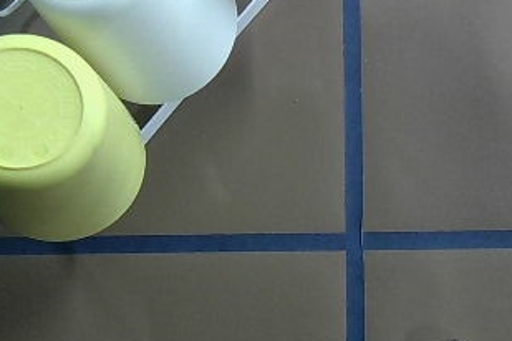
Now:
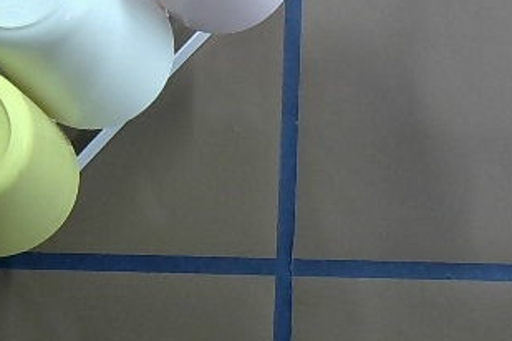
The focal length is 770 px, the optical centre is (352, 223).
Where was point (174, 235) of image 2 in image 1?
[239, 213]
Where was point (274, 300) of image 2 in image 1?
[345, 276]
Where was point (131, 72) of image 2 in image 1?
[198, 39]
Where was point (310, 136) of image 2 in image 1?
[375, 104]
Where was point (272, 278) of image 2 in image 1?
[342, 254]
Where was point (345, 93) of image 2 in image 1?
[409, 57]
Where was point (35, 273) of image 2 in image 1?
[100, 258]
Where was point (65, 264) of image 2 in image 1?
[129, 246]
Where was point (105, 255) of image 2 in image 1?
[169, 236]
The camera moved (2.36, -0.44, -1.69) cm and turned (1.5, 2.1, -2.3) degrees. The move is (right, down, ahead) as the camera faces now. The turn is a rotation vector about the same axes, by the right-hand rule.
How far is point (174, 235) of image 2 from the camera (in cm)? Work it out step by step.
In image 1: (239, 213)
Lens distortion: small
Without the rotation = (239, 213) rotated by (-1.5, -2.1, 2.3) degrees = (210, 228)
Parallax in x = 210 - 174 = 36 px
Pixels from centre = 210 - 352 = -142 px
Depth = (focal length * move right - pixels from centre * move ahead) / parallax = (770 * 2.36 - (-142) * (-1.69)) / 36 = (1817.2 - 239.98) / 36 = 1577.22 / 36 = 43.8 cm
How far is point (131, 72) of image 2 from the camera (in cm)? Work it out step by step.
In image 1: (198, 39)
Lens distortion: small
Without the rotation = (198, 39) rotated by (-1.5, -2.1, 2.3) degrees = (177, 52)
Parallax in x = 177 - 131 = 46 px
Pixels from centre = 177 - 352 = -175 px
Depth = (focal length * move right - pixels from centre * move ahead) / parallax = (770 * 2.36 - (-175) * (-1.69)) / 46 = (1817.2 - 295.75) / 46 = 1521.45 / 46 = 33.1 cm
